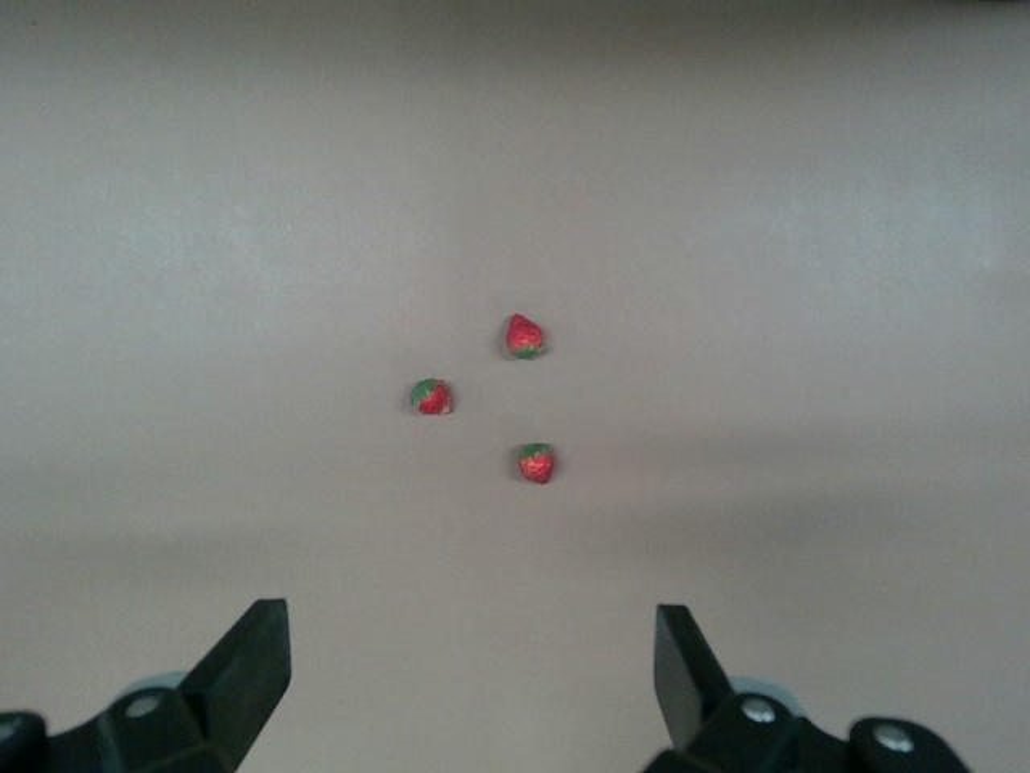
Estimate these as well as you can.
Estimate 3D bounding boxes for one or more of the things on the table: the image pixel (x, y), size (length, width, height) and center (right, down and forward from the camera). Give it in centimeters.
red strawberry: [430, 395]; [3.1, 2.8, 2.5]; [-7.3, 0.8, 54.8] cm
red strawberry: [536, 462]; [3.0, 2.8, 3.0]; [1.9, 6.6, 55.4] cm

